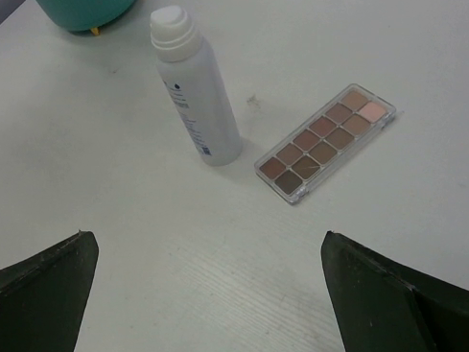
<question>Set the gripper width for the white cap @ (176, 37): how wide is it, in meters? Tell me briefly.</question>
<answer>The white cap @ (176, 37) is roughly 0.031 meters across.</answer>
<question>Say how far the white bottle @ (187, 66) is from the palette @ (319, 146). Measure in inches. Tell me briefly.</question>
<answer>The palette @ (319, 146) lies at a distance from the white bottle @ (187, 66) of about 5.8 inches.</answer>
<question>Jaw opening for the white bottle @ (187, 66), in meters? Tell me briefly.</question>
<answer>Side to side, the width of the white bottle @ (187, 66) is about 0.040 meters.</answer>
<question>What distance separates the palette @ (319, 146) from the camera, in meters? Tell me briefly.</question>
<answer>The palette @ (319, 146) appears at a camera distance of 0.339 meters.</answer>
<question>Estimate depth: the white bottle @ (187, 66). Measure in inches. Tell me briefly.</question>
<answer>The depth of the white bottle @ (187, 66) is 10.3 inches.</answer>
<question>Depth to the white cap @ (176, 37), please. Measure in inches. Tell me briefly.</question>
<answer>The distance between the lens and the white cap @ (176, 37) is 9.7 inches.</answer>
